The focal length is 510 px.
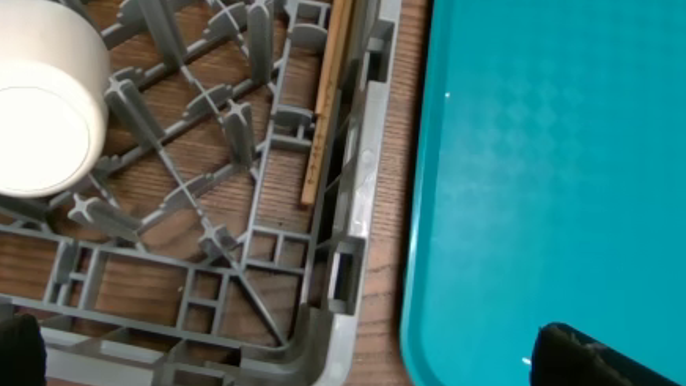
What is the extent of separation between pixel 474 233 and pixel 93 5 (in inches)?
10.75

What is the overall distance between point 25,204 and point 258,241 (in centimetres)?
12.5

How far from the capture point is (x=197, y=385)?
199 millimetres

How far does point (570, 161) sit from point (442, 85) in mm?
91

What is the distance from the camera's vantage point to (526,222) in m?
0.32

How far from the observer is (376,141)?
20.8 centimetres

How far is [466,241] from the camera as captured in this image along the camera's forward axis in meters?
0.31

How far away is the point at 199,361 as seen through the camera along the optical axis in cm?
24.8

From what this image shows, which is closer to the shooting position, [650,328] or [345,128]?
[345,128]

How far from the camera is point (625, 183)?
1.089 feet

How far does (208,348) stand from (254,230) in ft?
0.22

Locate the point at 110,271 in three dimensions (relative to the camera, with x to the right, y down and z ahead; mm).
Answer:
(-128, 43, 272)

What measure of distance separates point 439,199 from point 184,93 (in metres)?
0.17

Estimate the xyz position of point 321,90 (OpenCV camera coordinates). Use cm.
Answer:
(-1.3, -5.8, 29.0)

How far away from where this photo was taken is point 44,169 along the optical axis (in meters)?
0.19

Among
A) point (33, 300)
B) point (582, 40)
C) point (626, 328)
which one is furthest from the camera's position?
point (582, 40)

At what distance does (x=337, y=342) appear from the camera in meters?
0.20

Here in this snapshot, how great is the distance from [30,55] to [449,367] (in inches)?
10.11

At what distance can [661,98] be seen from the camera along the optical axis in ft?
1.14

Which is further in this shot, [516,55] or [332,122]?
[516,55]

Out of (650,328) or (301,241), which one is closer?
(301,241)

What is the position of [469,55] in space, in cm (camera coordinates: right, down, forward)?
(8.0, -8.8, 33.2)

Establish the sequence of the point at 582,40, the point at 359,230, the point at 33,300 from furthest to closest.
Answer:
the point at 582,40
the point at 33,300
the point at 359,230
